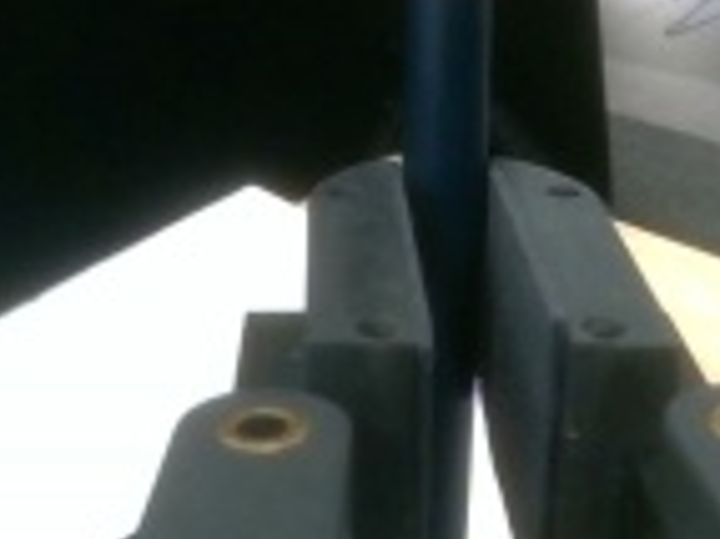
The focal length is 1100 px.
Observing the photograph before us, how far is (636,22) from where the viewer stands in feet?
7.32

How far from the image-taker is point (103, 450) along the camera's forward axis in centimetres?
38.9

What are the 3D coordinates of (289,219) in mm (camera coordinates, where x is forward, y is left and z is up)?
(507, 33, 24)

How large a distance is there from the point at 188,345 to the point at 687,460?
378mm

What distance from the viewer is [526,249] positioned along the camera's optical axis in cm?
8.2

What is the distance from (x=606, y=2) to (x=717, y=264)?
2031 mm

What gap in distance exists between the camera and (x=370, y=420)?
0.07 meters

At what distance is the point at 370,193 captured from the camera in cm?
9.0

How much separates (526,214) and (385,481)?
0.080 feet

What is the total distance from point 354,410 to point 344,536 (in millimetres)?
13

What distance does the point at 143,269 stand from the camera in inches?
19.38

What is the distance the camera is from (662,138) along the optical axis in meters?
1.83

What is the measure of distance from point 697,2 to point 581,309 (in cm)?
234.5

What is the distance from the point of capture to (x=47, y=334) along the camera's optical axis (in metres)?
0.46

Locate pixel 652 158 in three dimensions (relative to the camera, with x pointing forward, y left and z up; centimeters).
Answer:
(185.2, -49.3, 19.0)

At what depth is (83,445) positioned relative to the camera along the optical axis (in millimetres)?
395

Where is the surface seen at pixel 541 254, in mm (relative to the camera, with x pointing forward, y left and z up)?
(82, -13, 1)
